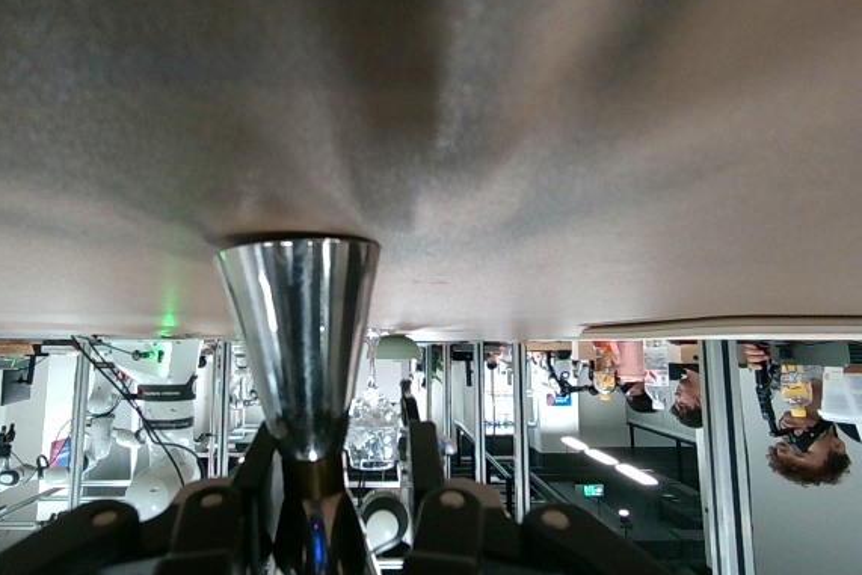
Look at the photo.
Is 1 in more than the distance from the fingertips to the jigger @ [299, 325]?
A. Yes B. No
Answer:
B
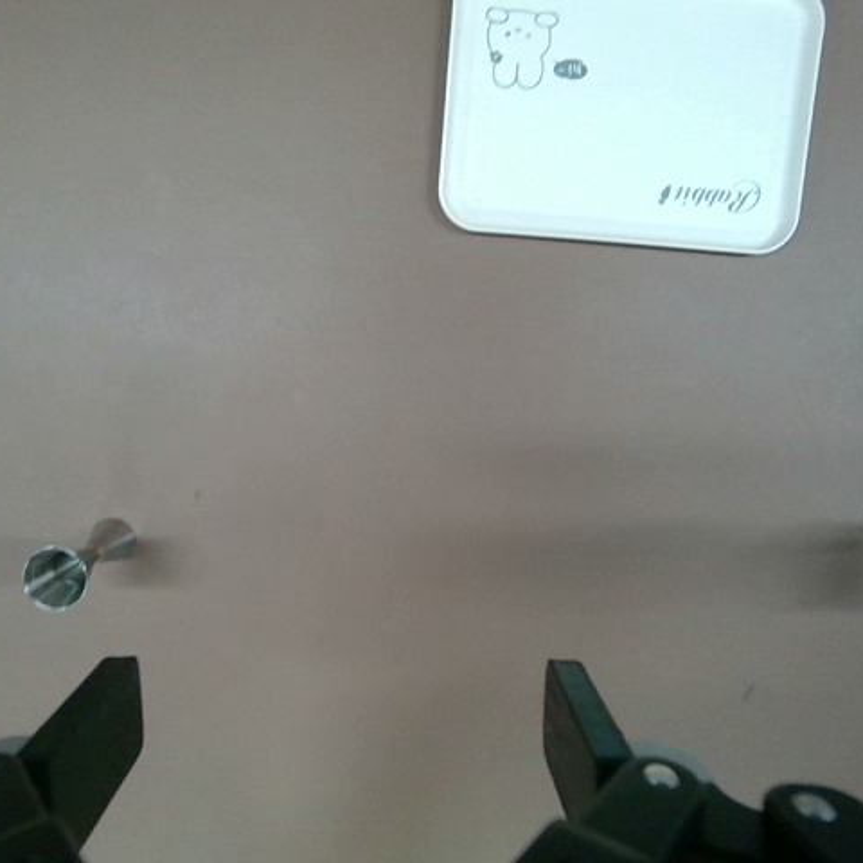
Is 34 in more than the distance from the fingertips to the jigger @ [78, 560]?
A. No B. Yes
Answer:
B
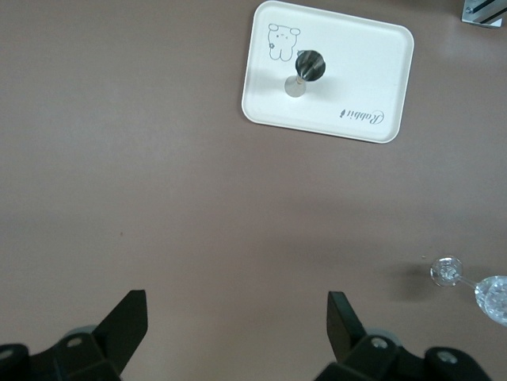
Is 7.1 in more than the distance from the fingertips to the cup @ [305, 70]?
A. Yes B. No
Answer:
B
